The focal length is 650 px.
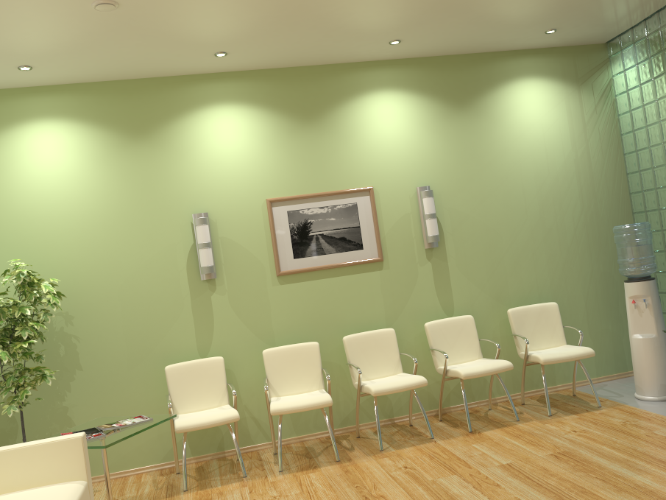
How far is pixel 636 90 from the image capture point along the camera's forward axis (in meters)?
6.27

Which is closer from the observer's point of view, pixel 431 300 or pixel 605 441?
pixel 605 441

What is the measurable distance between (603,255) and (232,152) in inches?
148

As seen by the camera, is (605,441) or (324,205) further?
(324,205)

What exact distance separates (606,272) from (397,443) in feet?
9.26

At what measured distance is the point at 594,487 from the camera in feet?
12.8

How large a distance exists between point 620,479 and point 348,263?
2843 mm

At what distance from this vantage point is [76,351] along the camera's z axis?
546cm

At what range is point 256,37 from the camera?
16.6 ft

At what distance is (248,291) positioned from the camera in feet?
18.9

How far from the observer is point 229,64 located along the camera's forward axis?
5618 millimetres

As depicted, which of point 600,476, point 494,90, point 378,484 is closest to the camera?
point 600,476

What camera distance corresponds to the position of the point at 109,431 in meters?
4.44

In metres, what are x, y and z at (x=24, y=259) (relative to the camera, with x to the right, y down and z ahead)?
(-2.55, 0.08, 5.41)

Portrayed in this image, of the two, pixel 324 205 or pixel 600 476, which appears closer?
pixel 600 476

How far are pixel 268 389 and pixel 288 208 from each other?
5.34 feet

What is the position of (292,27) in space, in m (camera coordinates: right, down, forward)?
(-0.31, -1.69, 4.96)

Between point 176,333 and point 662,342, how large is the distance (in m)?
4.13

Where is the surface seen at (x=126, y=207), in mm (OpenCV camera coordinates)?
(-1766, -366, 5591)

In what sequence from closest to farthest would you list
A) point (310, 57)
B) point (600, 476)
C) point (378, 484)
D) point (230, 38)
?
1. point (600, 476)
2. point (378, 484)
3. point (230, 38)
4. point (310, 57)

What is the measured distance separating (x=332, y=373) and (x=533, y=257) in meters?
2.26

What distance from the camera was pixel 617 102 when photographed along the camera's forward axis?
21.5ft

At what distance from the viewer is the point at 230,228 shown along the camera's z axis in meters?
5.76
